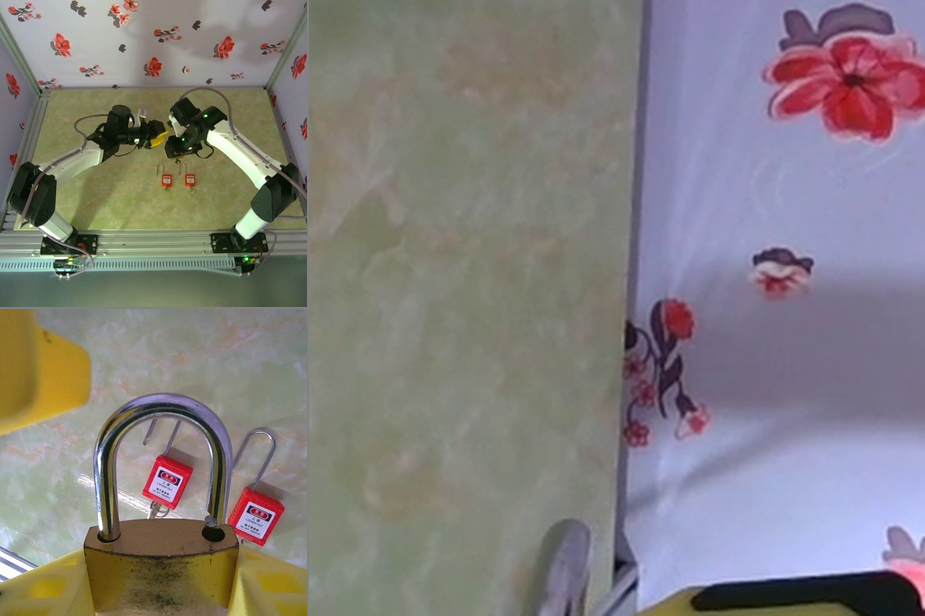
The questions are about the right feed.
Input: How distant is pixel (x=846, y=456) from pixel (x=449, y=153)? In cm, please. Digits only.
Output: 37.6
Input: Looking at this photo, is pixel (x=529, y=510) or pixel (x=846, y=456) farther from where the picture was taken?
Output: pixel (x=846, y=456)
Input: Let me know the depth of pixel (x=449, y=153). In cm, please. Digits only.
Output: 44.6
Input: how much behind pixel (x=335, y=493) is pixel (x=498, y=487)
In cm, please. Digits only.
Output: 13.0
